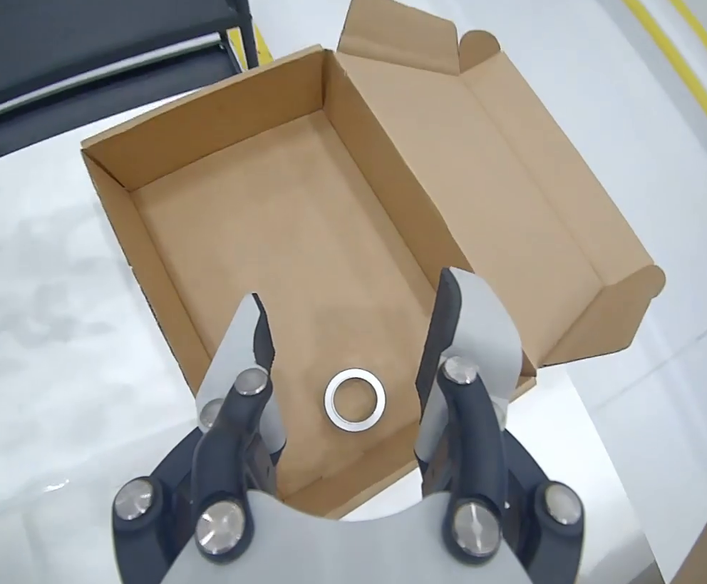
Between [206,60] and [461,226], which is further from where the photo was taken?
[206,60]

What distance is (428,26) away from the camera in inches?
13.16

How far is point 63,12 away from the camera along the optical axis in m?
0.583

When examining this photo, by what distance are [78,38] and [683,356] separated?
1.567 metres

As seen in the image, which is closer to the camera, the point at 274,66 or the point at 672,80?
the point at 274,66

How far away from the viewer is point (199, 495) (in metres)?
0.065

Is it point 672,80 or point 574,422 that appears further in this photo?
point 672,80

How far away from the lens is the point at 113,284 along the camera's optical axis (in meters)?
0.306

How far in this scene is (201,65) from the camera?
2.916ft

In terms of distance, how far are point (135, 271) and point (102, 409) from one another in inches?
5.02

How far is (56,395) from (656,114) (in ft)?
5.266

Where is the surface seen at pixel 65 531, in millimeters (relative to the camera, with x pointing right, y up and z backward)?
(-219, -183, -262)

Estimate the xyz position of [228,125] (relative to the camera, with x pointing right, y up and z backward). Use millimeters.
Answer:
(-112, 145, -302)

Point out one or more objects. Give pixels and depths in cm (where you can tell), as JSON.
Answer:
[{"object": "black rack", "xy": [58, 43], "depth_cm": 57.4}, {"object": "silver metal ring", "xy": [355, 398]}]

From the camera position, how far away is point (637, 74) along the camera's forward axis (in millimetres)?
1069

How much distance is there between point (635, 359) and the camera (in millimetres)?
881

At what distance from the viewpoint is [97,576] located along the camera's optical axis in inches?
10.13

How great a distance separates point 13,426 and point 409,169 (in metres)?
0.378
